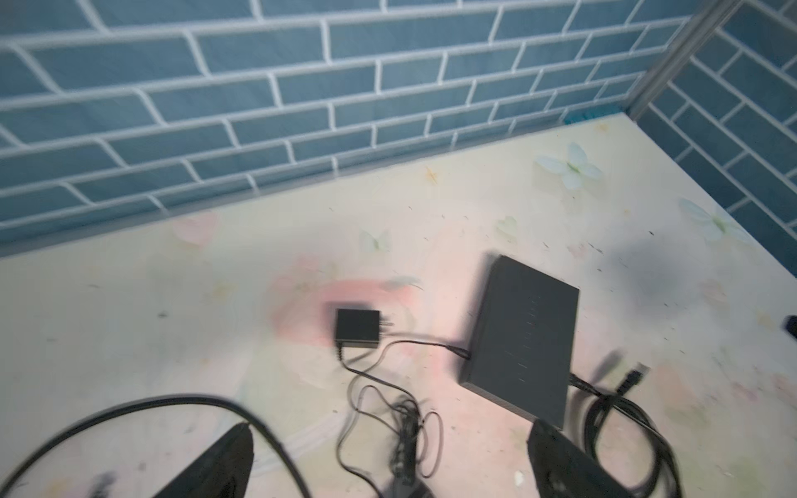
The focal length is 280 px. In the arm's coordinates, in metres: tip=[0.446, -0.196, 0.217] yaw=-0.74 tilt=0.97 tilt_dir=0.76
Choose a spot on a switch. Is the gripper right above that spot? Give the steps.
Switch: pixel (524, 336)
Where the gripper would land: (362, 435)
Gap right in the image ≈ 0.175 m
Gap up in the image ≈ 0.088 m
Image right, in the arm's axes = (cos(yaw), sin(yaw)) = (cos(-0.74), sin(-0.74)) = (0.738, -0.674)
Image up, in the arm's axes = (-sin(yaw), cos(yaw)) = (0.674, 0.738)
Move = gap right × image right + gap up × image up = 0.175 × (0.738, -0.674) + 0.088 × (0.674, 0.738) = (0.188, -0.053) m
Goal = tip + move = (0.446, -0.196) + (0.188, -0.053) = (0.634, -0.249) m
Distance to move = √(0.188² + (-0.053)²) = 0.195 m
Lined up (within 0.02 m)? 0.195 ≥ 0.02, so no
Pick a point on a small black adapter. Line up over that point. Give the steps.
Small black adapter: pixel (357, 326)
Where the gripper would land: (362, 435)
Gap right in the image ≈ -0.011 m
Gap up in the image ≈ 0.095 m
Image right, in the arm's axes = (cos(yaw), sin(yaw)) = (cos(-0.74), sin(-0.74)) = (0.738, -0.674)
Image up, in the arm's axes = (-sin(yaw), cos(yaw)) = (0.674, 0.738)
Move = gap right × image right + gap up × image up = -0.011 × (0.738, -0.674) + 0.095 × (0.674, 0.738) = (0.056, 0.078) m
Goal = tip + move = (0.446, -0.196) + (0.056, 0.078) = (0.502, -0.118) m
Distance to move = √(0.056² + 0.078²) = 0.096 m
Lined up before the move (within 0.02 m)? 0.096 ≥ 0.02, so no
